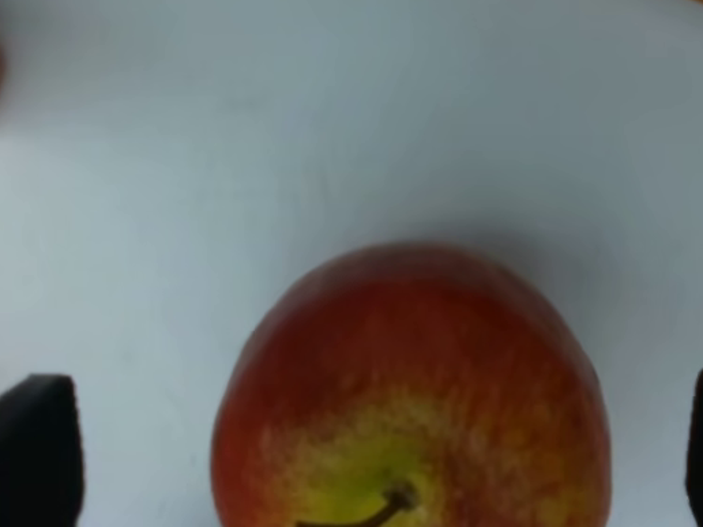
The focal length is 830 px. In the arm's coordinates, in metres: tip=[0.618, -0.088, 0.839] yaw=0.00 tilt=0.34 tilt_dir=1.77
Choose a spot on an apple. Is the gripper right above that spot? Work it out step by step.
Apple: pixel (413, 390)
Where the gripper would land: (386, 359)
Gap right in the picture ~ 0.005 m
Gap up in the picture ~ -0.005 m
Picture right, in the arm's axes = (cos(yaw), sin(yaw)) = (cos(0.00), sin(0.00)) = (1.000, 0.000)
Picture up, in the arm's axes = (-sin(yaw), cos(yaw)) = (0.000, 1.000)
Move = gap right * picture right + gap up * picture up = 0.005 * (1.000, 0.000) + (-0.005) * (0.000, 1.000) = (0.005, -0.005) m
Target = tip + move = (0.618, -0.088) + (0.005, -0.005) = (0.623, -0.093) m
Length of the move = sqrt(0.005**2 + (-0.005)**2) = 0.007 m
Lined up (within 0.02 m)? 0.007 < 0.02, so yes
